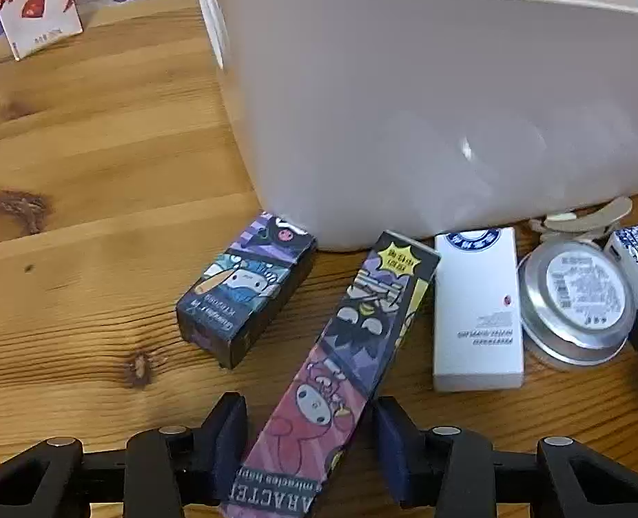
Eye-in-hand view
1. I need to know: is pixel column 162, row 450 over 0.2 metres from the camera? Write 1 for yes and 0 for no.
0
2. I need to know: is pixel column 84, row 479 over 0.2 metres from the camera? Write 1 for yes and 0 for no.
0
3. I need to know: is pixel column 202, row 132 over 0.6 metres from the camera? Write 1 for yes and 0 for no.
0
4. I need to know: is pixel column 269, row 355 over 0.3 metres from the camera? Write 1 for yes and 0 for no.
0
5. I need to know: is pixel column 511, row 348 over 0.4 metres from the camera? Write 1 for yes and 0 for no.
0
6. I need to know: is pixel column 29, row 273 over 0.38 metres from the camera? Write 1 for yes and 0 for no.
0
